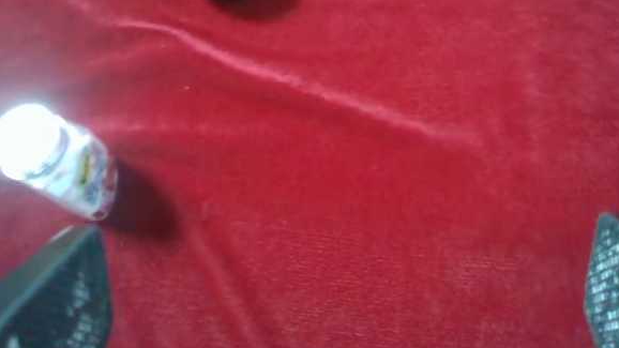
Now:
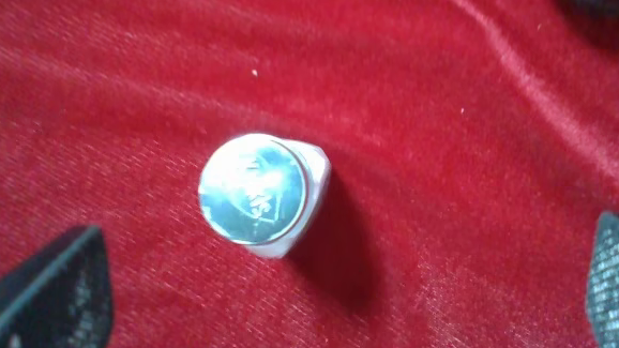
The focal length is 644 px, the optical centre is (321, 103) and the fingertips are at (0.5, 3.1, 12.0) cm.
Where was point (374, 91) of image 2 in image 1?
[125, 100]
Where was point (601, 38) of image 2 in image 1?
[250, 13]
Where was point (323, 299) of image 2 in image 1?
[142, 240]
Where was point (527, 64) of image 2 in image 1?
[214, 45]
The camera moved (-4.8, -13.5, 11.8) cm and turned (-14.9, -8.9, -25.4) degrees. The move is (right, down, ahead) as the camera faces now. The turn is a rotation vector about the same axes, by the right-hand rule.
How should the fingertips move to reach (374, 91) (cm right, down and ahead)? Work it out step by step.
In image 1: (125, 100)
Lens distortion: small
Corrected for the turn = (125, 100) rotated by (14.9, 8.9, 25.4) degrees = (278, -128)
Shift in y = -128 - 91 = -219 px
Pixels from centre = -128 - 103 = -231 px
Depth = (focal length * move down - pixels from centre * move ahead) / shift = (644 * (-13.5) - (-231) * 11.8) / (-219) = (-8694 - (-2725.8)) / (-219) = -5968.2 / (-219) = 27.3 cm
Right of the camera = (x - centre x) * depth / focal length = (374 - 321) * 27.3 / 644 = 2.2 cm
Down from the camera = (y - centre y) * depth / focal length = (91 - 103) * 27.3 / 644 = -0.5 cm
From the fingertips = (right, down, depth) - fingertips = (2.2, -0.5, 27.3) - (0.5, 3.1, 12.0) = (1.7, -3.6, 15.3) cm
Would the fingertips close on that exact spot? no
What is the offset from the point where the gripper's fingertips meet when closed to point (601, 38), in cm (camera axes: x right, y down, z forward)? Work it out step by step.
In image 1: (250, 13)
Lens distortion: small
Corrected for the turn = (250, 13) rotated by (14.9, 8.9, 25.4) degrees = (434, -164)
Shift in y = -164 - 38 = -202 px
Pixels from centre = -164 - 103 = -267 px
Depth = (focal length * move down - pixels from centre * move ahead) / shift = (644 * (-13.5) - (-267) * 11.8) / (-202) = (-8694 - (-3150.6)) / (-202) = -5543.4 / (-202) = 27.4 cm
Right of the camera = (x - centre x) * depth / focal length = (601 - 321) * 27.4 / 644 = 11.9 cm
Down from the camera = (y - centre y) * depth / focal length = (38 - 103) * 27.4 / 644 = -2.8 cm
From the fingertips = (right, down, depth) - fingertips = (11.9, -2.8, 27.4) - (0.5, 3.1, 12.0) = (11.4, -5.9, 15.4) cm
Would the fingertips close on that exact spot? no
